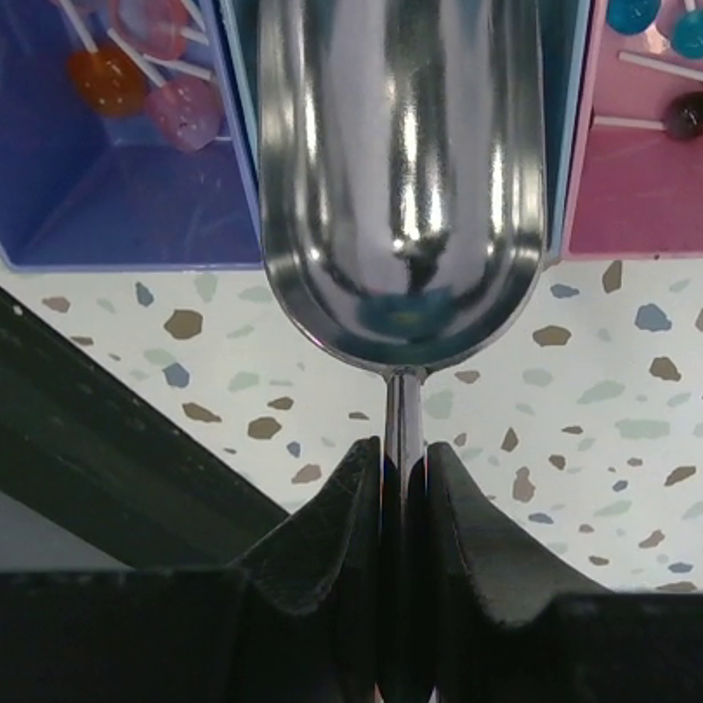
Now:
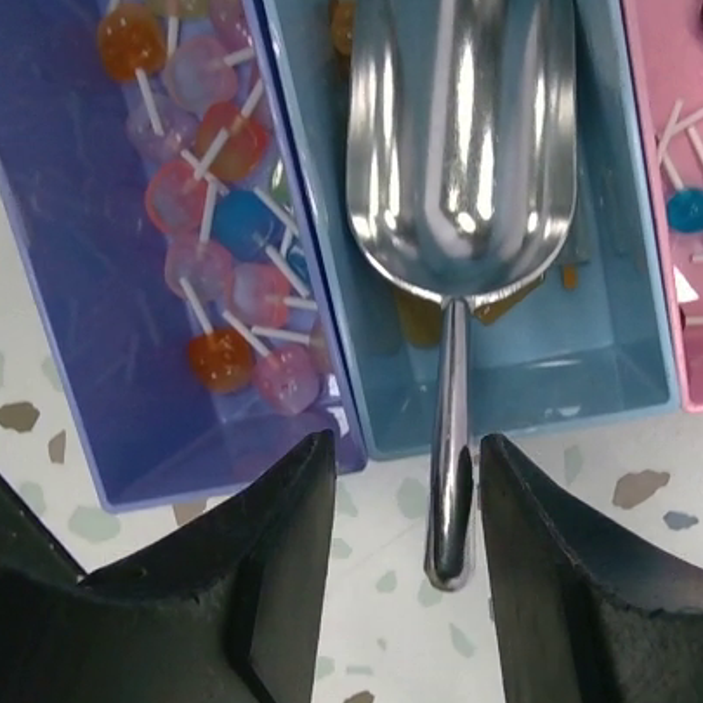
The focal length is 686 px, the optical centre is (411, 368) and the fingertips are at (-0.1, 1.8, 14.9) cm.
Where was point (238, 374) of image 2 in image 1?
[130, 102]
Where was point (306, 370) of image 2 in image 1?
[207, 109]
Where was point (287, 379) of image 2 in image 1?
[185, 116]
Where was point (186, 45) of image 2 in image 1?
out of view
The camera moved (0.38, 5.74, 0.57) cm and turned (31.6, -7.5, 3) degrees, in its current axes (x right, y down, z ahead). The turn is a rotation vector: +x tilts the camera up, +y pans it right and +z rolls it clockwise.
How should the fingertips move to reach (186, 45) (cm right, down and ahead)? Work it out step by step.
Match in image 1: out of view, so can't triangulate
Estimated depth ≈ 21.1 cm
Right of the camera = (x - centre x) · depth / focal length = (186 - 411) · 21.1 / 686 = -6.9 cm
Down from the camera = (y - centre y) · depth / focal length = (45 - 368) · 21.1 / 686 = -9.9 cm
Offset = (right, down, depth) - fingertips = (-6.9, -9.9, 21.1) - (-0.1, 1.8, 14.9) = (-6.8, -11.7, 6.2) cm
Between the fingers? no
